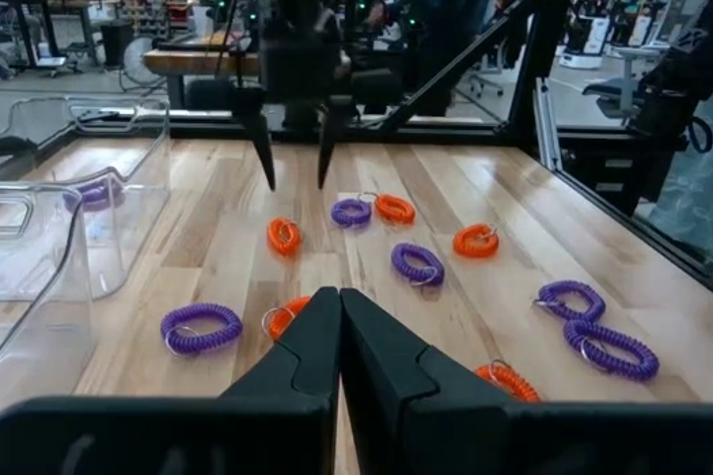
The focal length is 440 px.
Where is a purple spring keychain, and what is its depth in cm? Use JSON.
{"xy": [427, 276], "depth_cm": 37.4}
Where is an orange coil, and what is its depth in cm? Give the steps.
Pixel: (474, 242)
Edge pixels: (454, 240), (499, 240)
Size in the image = 499 - 454 = 45 px
Actual size ~ 4.3 cm
Distance = focal length * actual size / size in the image = 440 * 4.3 / 45 = 42.0 cm
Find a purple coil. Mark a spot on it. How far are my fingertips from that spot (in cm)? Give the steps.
Where the fingertips would meet: at (346, 312), depth ~ 11.0 cm
Purple coil: at (188, 345), depth ~ 29.4 cm
Ahead = object depth - fingertip depth = 29.4 - 11.0 = 18.4 cm
Right of the fingertips ~ -8.9 cm
Down from the fingertips ~ 5.4 cm
Straight-line distance = sqrt(ahead**2 + right**2 + down**2) = sqrt(18.4**2 + (-8.9)**2 + 5.4**2) = 21.1 cm
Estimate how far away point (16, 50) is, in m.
3.684
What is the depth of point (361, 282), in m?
0.373
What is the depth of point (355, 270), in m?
0.388
